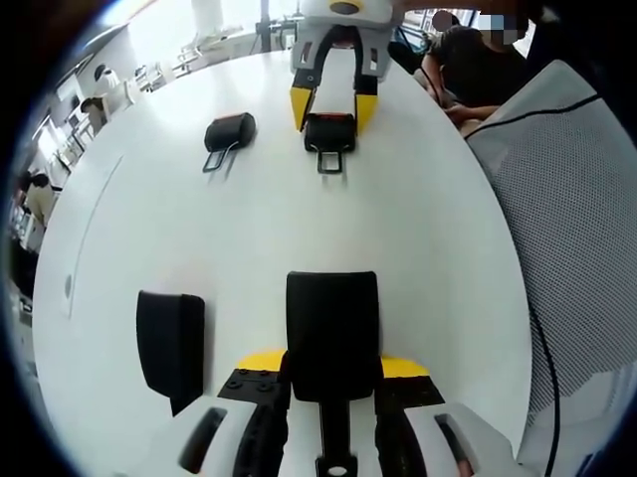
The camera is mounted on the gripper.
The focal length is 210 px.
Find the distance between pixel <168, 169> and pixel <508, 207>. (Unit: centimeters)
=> 39.5
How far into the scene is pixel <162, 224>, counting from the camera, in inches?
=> 5.9
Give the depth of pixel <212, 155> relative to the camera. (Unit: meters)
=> 0.178
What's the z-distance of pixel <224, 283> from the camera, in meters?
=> 0.133
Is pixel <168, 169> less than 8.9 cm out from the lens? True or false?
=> False
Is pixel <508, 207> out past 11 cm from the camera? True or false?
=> True
